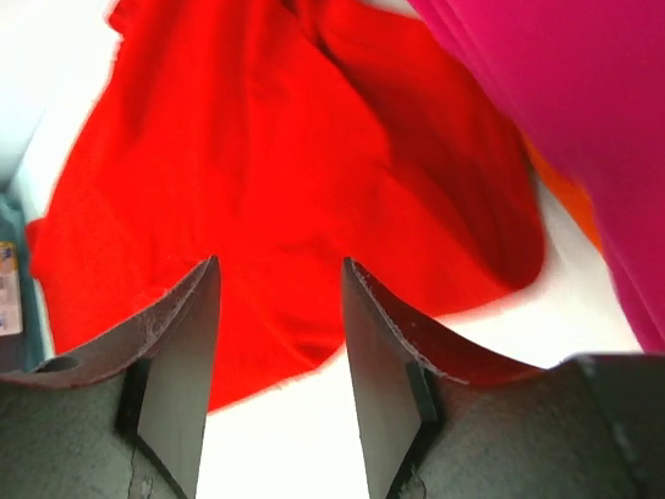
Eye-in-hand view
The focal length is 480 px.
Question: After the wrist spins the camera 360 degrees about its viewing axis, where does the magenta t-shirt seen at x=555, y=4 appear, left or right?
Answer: right

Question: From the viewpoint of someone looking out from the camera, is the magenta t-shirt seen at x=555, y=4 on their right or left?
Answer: right

